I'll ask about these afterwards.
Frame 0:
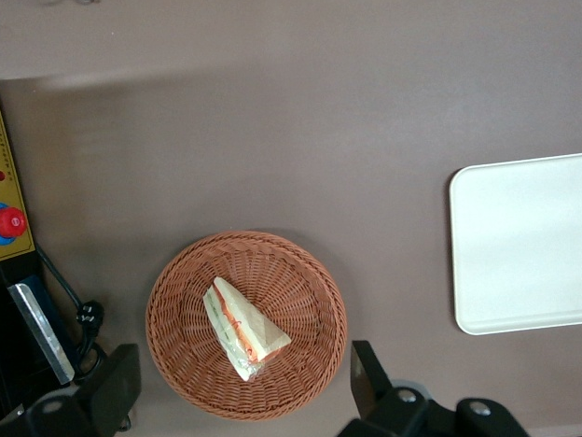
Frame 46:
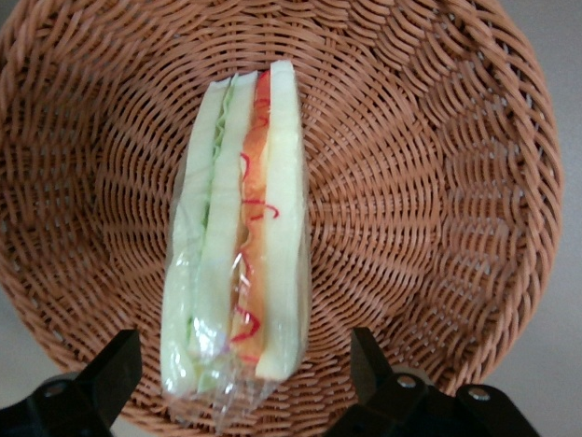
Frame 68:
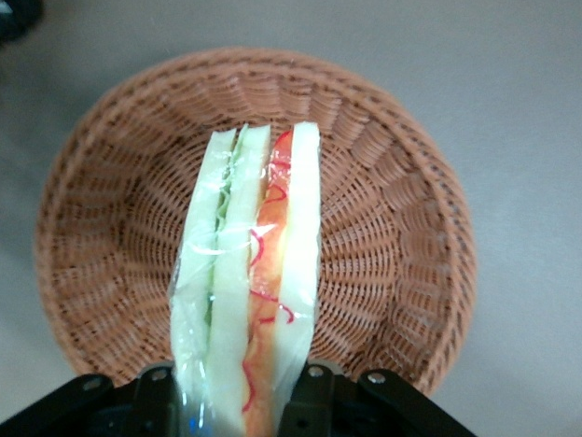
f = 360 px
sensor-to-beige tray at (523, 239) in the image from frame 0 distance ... 22 inches
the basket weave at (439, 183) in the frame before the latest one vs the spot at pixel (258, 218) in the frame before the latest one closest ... The spot at pixel (258, 218) in the frame before the latest one
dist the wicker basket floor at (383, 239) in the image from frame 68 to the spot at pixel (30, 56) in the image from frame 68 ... 12 inches
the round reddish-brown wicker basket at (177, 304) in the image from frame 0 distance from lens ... 22 inches
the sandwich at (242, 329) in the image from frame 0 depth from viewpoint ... 19 inches
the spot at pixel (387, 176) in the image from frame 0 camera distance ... 21 inches
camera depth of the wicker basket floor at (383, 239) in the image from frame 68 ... 10 inches
